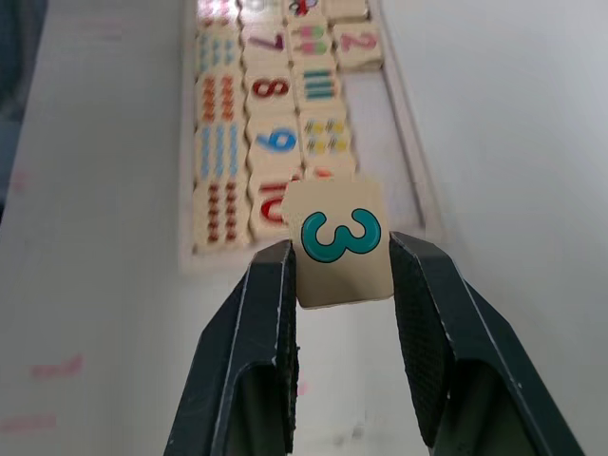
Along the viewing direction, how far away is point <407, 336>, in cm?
8.5 cm.
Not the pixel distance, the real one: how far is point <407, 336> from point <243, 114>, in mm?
159 mm.
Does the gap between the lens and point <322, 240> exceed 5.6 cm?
Yes.
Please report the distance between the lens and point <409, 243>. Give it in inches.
3.6 in.
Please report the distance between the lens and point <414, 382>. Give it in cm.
7.8 cm.
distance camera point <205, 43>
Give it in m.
0.227 m.
